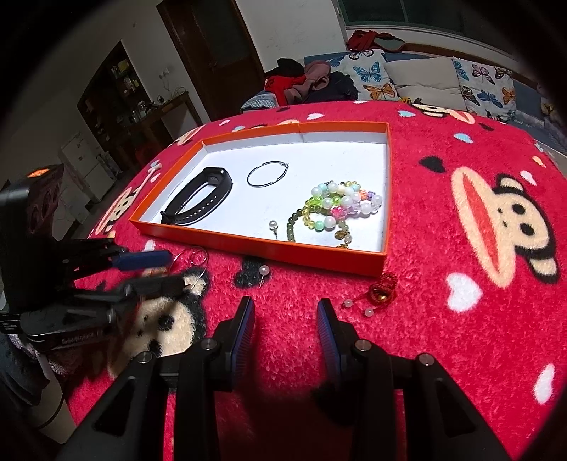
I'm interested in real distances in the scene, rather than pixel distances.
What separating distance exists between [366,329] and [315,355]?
0.118ft

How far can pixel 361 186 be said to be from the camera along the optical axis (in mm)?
196

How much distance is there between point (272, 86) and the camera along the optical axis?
1156mm

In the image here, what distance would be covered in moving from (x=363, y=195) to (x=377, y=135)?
0.365 ft

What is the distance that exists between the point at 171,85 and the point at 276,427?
2.996 meters

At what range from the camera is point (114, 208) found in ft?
1.283

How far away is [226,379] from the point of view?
0.210 feet

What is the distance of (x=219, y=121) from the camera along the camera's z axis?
0.518m

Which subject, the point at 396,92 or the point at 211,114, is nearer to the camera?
the point at 396,92

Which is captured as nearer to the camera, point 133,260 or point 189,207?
point 133,260

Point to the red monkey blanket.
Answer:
(461, 149)

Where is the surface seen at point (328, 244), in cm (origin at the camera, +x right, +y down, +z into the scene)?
(3.4, -0.1, 16.7)

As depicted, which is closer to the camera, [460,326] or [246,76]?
[460,326]

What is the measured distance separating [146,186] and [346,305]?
451 mm

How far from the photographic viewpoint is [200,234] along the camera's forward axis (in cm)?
18.0

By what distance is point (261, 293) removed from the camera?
0.159 m

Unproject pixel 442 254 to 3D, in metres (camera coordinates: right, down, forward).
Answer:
(0.122, 0.007, 0.135)

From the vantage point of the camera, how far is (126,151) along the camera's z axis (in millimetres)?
2067
